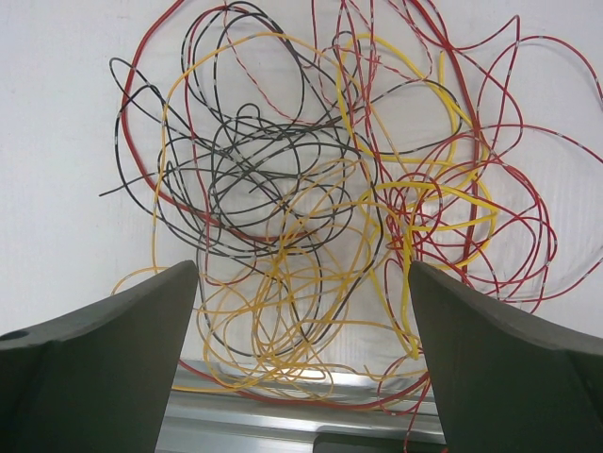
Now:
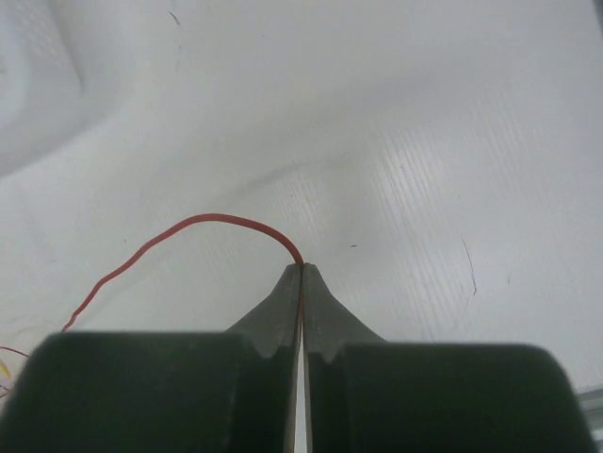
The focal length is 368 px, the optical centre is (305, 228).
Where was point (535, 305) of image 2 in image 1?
out of view
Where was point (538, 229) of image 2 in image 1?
out of view
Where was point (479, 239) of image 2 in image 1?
out of view
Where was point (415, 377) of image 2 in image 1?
on the gripper
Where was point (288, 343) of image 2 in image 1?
on the gripper
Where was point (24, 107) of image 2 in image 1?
out of view
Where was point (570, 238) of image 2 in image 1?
out of view
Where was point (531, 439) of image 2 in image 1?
on the gripper
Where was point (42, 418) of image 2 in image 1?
on the gripper
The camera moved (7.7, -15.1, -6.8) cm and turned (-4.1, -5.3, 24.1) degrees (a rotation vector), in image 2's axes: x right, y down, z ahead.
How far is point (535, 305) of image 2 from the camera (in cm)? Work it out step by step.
In image 1: out of view, so can't triangulate
Depth ≈ 30.3 cm
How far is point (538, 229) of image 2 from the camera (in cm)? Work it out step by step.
In image 1: out of view, so can't triangulate
Depth ≈ 29.7 cm
